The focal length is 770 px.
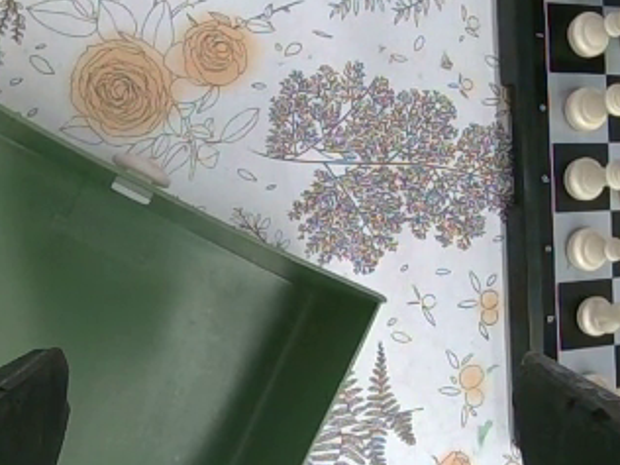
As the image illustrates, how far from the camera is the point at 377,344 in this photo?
335 mm

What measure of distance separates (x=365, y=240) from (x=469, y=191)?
0.057 m

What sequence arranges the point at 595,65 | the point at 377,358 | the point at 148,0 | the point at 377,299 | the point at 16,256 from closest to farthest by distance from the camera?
1. the point at 377,299
2. the point at 16,256
3. the point at 148,0
4. the point at 377,358
5. the point at 595,65

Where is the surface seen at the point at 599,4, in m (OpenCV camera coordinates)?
(0.134, -0.105, 0.360)

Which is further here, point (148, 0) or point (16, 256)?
point (148, 0)

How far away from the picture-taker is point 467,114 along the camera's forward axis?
353mm

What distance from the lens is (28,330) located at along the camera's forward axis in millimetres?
283

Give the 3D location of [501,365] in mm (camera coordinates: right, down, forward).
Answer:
(89, 63, 356)

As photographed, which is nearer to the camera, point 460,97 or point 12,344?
point 12,344

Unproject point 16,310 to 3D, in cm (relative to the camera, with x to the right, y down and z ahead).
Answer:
(-11.0, 2.9, 28.2)

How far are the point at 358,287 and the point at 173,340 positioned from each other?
8.6cm

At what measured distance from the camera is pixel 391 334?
1.107ft

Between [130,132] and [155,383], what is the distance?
0.099 m

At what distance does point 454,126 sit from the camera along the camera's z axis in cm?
35.0

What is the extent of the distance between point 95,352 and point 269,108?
0.397 ft

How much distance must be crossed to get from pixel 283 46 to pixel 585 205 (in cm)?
15.6

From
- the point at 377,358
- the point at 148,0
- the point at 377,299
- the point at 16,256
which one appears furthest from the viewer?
the point at 377,358

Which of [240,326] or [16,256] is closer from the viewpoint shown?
[16,256]

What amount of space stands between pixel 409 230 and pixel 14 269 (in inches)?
6.52

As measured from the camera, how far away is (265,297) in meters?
0.316

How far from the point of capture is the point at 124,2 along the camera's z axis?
30.1 centimetres

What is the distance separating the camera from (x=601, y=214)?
0.357 metres

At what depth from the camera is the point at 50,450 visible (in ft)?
0.446
